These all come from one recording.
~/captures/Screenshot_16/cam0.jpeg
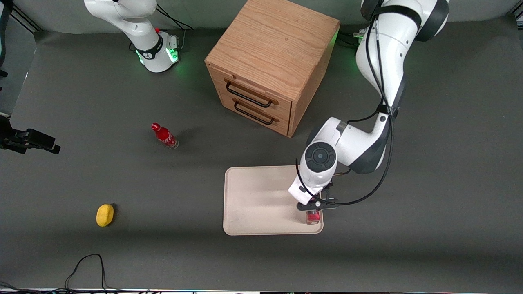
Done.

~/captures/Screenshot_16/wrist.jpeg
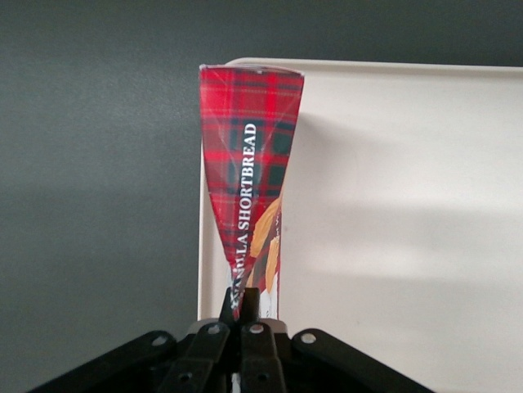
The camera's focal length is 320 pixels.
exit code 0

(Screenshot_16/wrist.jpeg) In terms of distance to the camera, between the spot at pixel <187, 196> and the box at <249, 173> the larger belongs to the spot at pixel <187, 196>.
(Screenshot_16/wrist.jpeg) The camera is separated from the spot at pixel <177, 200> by 10.3 inches.
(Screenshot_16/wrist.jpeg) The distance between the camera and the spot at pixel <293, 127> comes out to 4.7 inches.
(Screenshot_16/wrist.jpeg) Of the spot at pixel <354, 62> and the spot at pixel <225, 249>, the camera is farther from the spot at pixel <354, 62>.
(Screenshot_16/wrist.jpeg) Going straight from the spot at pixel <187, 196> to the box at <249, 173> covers 6.0 inches.
